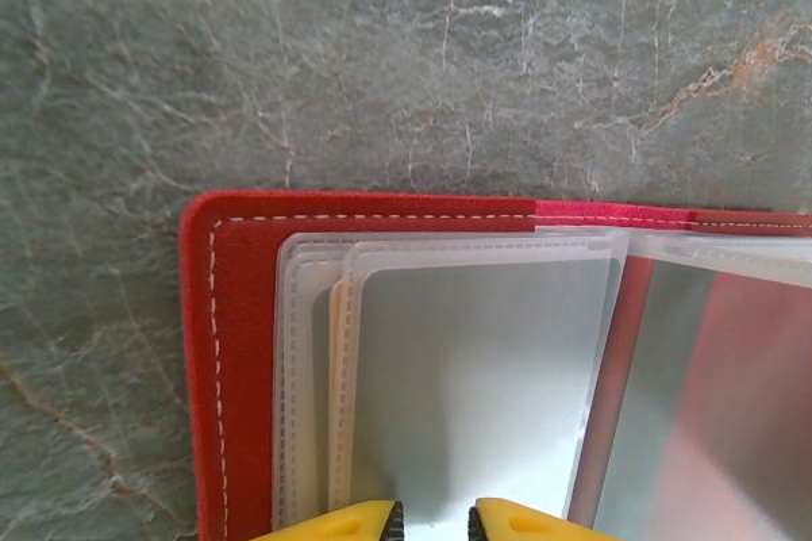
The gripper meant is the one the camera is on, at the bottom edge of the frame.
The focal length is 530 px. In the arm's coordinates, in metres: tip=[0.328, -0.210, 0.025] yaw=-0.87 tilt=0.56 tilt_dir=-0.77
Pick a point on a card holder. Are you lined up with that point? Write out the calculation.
Card holder: pixel (241, 338)
Spot straight below the gripper: (416, 503)
Offset right in the picture ≈ -0.025 m
Offset up in the picture ≈ 0.037 m
Picture right, in the arm's axes = (cos(yaw), sin(yaw)) = (cos(-0.87), sin(-0.87)) = (0.645, -0.764)
Picture up, in the arm's axes = (-sin(yaw), cos(yaw)) = (0.764, 0.645)
Move = offset right × picture right + offset up × picture up = -0.025 × (0.645, -0.764) + 0.037 × (0.764, 0.645) = (0.012, 0.043) m
Target = tip + move = (0.328, -0.210) + (0.012, 0.043) = (0.340, -0.167) m
Length of the move = √(0.012² + 0.043²) = 0.045 m
Lined up (within 0.02 m)? 0.045 ≥ 0.02, so no
